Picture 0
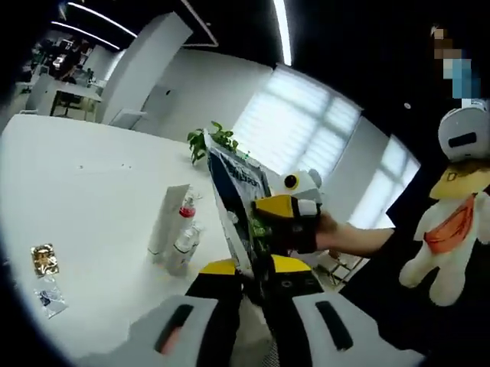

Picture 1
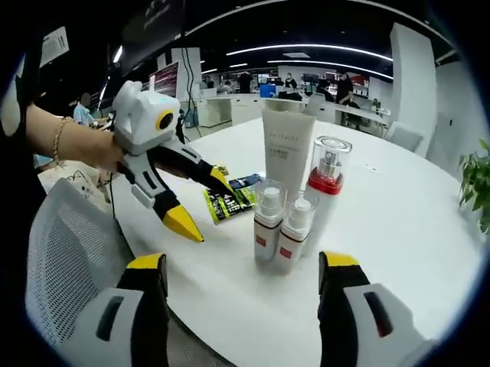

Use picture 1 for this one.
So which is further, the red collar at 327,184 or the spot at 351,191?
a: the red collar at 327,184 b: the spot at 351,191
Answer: b
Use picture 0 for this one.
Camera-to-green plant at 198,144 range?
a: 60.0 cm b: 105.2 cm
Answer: b
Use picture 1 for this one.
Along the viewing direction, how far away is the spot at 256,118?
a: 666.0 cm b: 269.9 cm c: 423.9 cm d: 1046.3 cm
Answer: b
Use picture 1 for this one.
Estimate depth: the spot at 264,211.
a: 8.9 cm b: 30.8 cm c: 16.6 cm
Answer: c
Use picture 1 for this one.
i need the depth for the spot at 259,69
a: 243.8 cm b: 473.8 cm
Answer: b
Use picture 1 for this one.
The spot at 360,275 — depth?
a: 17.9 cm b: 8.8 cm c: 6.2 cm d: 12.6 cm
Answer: c
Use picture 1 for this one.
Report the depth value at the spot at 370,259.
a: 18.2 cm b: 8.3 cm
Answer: a
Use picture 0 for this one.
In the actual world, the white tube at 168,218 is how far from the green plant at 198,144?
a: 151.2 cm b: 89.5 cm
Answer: b
